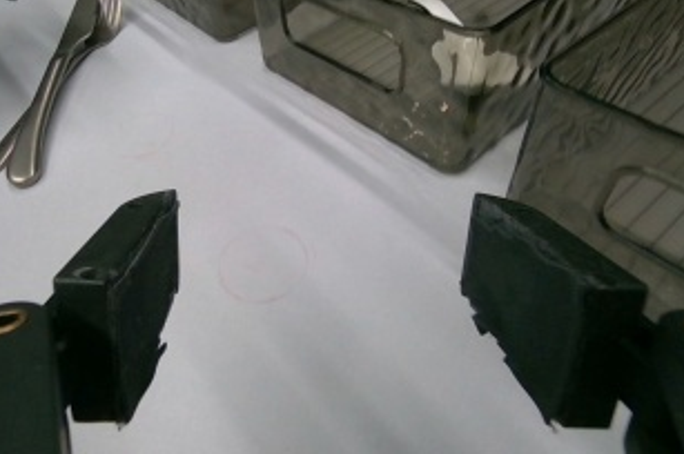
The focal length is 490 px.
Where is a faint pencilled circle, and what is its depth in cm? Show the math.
Position in the image: (266, 259)
Edge pixels: (219, 274), (309, 256)
Size in pixels = sqrt((309 - 219)**2 + (274 - 256)**2) = 92 px
Actual size ~ 4.0 cm
Distance = focal length * actual size / size in pixels = 490 * 4.0 / 92 = 21.3 cm
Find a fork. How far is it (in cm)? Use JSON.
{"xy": [108, 23], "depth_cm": 37.6}
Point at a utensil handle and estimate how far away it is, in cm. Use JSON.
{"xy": [25, 156], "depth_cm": 27.6}
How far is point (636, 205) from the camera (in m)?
0.204
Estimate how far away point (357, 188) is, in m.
0.233
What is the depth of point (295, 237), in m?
0.219
